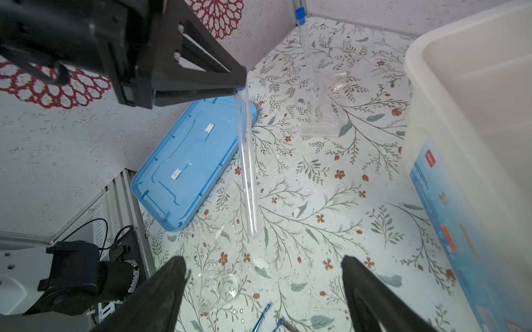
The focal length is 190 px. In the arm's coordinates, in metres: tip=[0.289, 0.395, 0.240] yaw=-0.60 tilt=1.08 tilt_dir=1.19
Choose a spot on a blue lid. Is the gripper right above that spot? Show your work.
Blue lid: at (174, 180)
Where the gripper would land: (321, 279)
Error right in the image: about -0.317 m
Error up in the image: about 0.205 m
Image right, in the arm's axes = (cos(yaw), sin(yaw)) = (cos(-0.60), sin(-0.60)) = (0.825, -0.565)
Image up, in the arm's axes = (-sin(yaw), cos(yaw)) = (0.565, 0.825)
Move = error right * image right + error up * image up = -0.317 * (0.825, -0.565) + 0.205 * (0.565, 0.825) = (-0.146, 0.348) m
Goal = tip + move = (0.289, 0.395) + (-0.146, 0.348) = (0.143, 0.743) m
Distance to move = sqrt((-0.146)^2 + 0.348^2) = 0.377 m
Lined up (within 0.02 m)? 0.377 >= 0.02, so no
